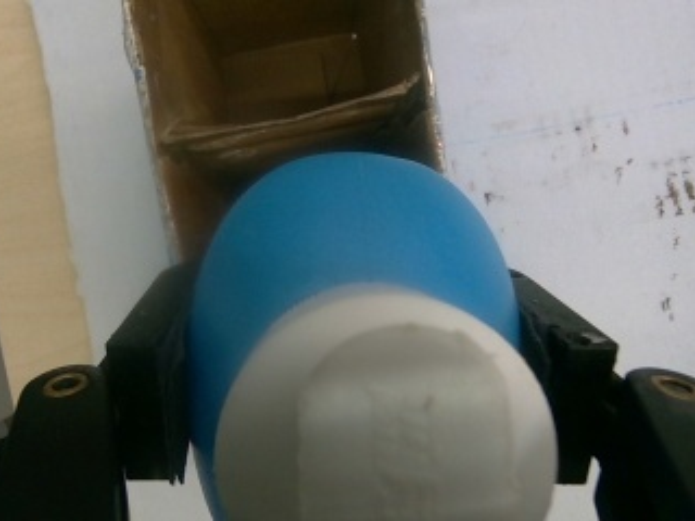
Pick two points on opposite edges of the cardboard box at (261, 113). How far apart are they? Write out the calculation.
True size ≈ 10.5 cm
Endpoints: (149, 130), (432, 89)
Size in the image = √((432 - 149)² + (130 - 89)²) = 286 px
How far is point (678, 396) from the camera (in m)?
0.069
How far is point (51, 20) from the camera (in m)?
0.351
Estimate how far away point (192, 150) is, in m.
0.209
